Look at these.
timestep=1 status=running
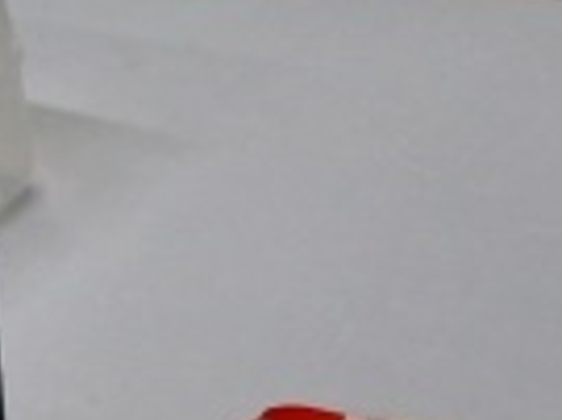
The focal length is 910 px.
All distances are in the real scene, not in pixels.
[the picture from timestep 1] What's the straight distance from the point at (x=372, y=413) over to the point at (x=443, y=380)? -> About 2.2 cm, straight-line.
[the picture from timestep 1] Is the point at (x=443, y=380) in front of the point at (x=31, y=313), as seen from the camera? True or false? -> true
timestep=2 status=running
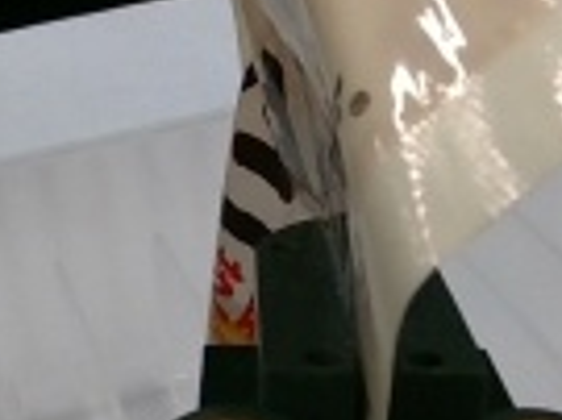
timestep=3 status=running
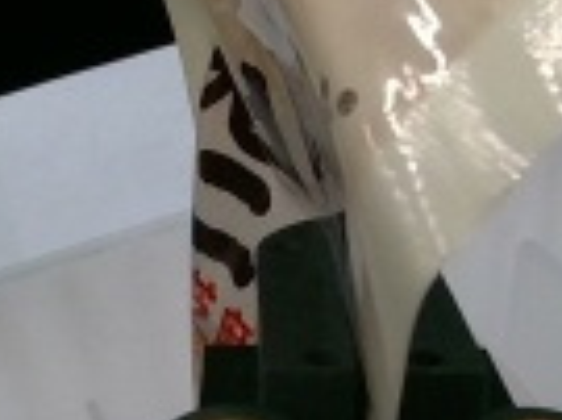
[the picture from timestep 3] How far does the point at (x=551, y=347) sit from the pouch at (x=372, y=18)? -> approx 15.2 cm
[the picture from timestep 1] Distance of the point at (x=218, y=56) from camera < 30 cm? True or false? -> false
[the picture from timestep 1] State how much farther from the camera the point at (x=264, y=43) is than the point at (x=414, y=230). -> Around 13.6 cm deeper.
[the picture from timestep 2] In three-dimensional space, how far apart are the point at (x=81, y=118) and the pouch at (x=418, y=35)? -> It comes to 35.9 cm.
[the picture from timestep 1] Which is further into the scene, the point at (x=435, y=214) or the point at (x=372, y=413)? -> The point at (x=435, y=214) is deeper.
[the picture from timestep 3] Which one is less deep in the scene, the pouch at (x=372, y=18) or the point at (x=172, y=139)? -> Going with the pouch at (x=372, y=18).
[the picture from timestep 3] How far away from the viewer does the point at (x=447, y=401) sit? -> I'd say 8.0 cm.
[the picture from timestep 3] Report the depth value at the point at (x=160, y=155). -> The camera is 37.9 cm from the point at (x=160, y=155).
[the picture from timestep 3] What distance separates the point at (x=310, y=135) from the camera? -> Roughly 9.7 cm from the viewpoint.
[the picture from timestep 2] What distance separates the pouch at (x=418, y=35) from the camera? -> Estimated at 8.7 cm.
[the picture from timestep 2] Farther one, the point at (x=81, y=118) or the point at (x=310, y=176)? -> It would be the point at (x=81, y=118).
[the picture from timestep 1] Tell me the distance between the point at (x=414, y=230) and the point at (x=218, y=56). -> It's about 17.0 cm.
